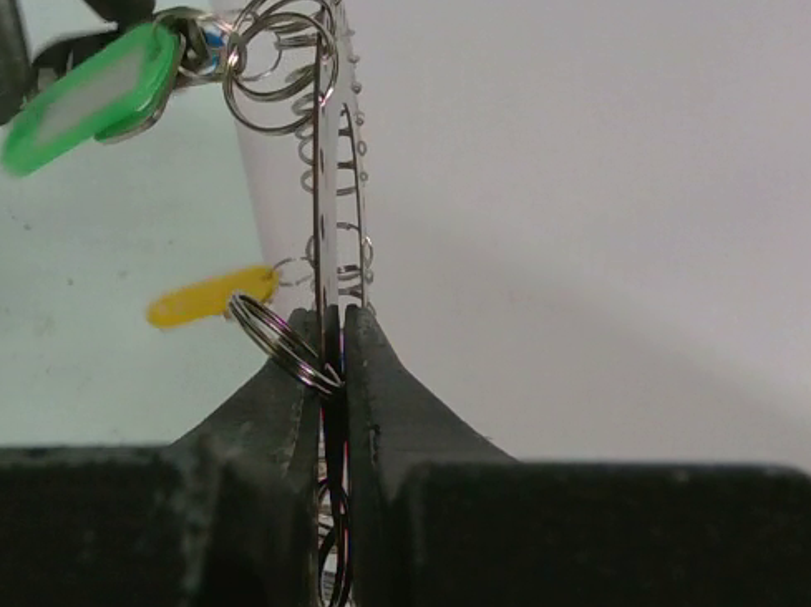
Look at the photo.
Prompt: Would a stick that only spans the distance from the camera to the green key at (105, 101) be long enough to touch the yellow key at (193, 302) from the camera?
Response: No.

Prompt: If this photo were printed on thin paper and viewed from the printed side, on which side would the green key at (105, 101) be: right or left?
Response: Left.

